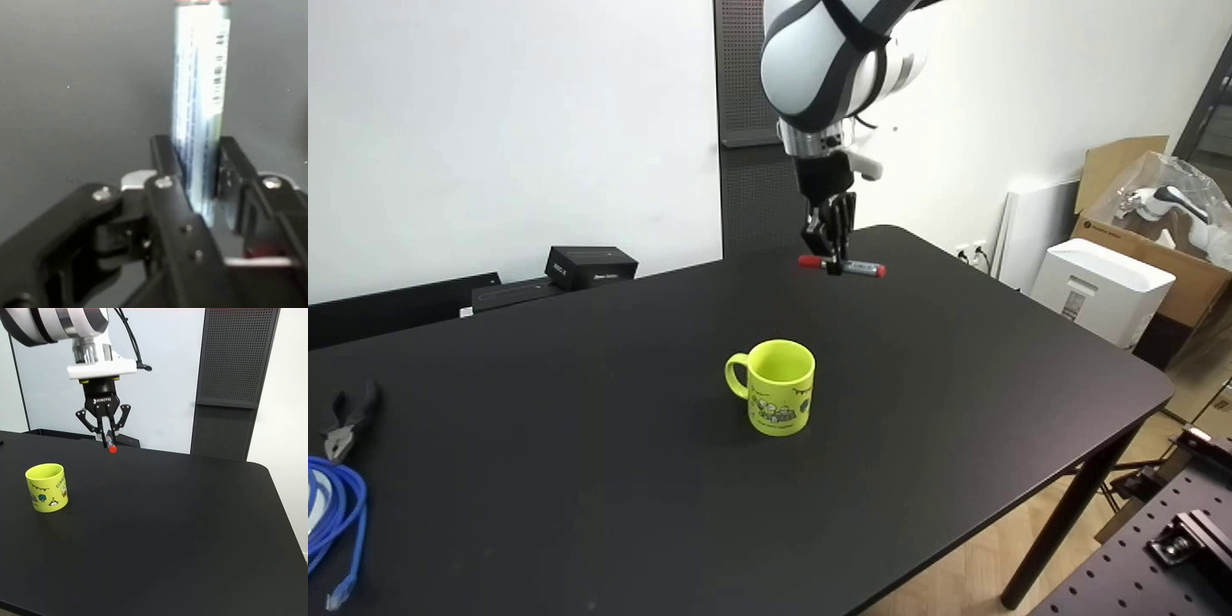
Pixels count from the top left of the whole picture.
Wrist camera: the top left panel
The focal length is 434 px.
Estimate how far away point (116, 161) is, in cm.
33.2
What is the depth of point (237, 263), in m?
0.098
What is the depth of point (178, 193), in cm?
12.2
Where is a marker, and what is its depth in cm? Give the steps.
Position in the image: (201, 83)
Edges: (172, 102), (223, 104)
Apparent span = √((223 − 172)² + (104 − 102)²) = 51 px
Physical span ≈ 1.8 cm
Depth = focal length × physical span ÷ apparent span = 434 × 1.8 ÷ 51 = 15.3 cm
